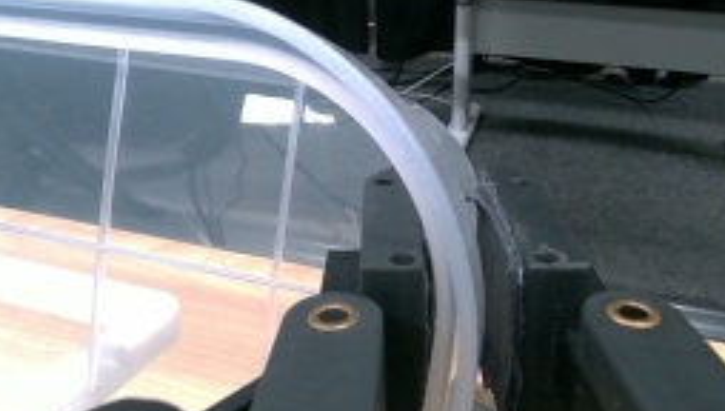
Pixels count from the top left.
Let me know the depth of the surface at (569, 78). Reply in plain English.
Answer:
The depth is 1.94 m.
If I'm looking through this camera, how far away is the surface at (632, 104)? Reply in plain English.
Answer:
I'd say 1.80 m.
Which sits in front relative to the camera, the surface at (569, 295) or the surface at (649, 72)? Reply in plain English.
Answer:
The surface at (569, 295), I think.
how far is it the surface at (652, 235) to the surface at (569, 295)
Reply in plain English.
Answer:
1.45 m
